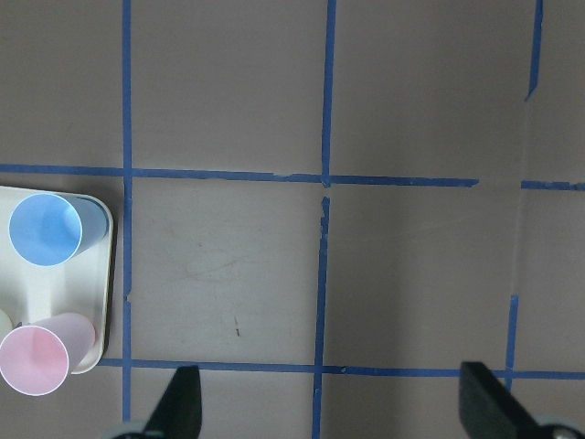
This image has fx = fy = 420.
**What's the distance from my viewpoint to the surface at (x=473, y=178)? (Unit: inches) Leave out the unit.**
20.2

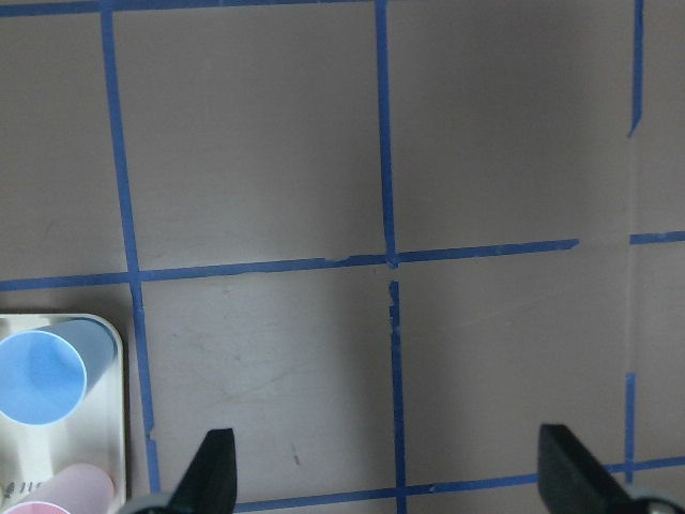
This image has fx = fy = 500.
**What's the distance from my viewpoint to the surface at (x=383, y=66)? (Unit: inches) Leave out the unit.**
17.8

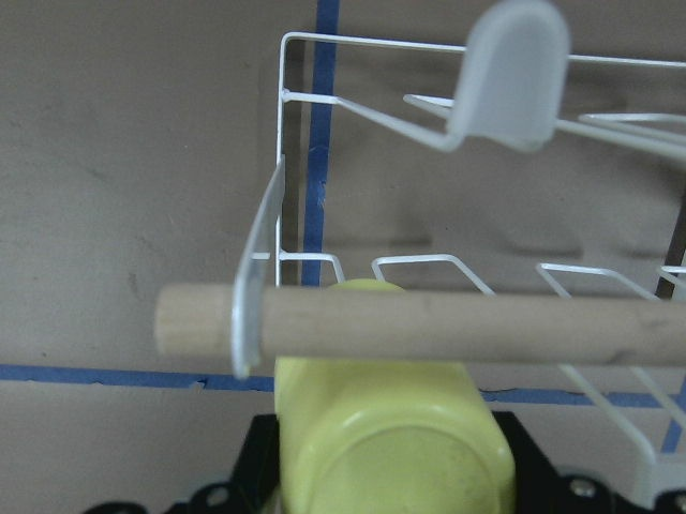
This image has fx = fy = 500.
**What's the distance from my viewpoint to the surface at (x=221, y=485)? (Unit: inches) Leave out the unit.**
4.4

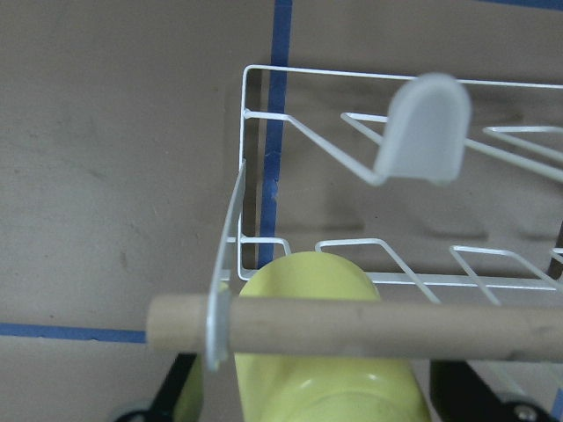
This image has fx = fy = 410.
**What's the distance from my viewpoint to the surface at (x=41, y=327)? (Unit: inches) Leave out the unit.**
11.1

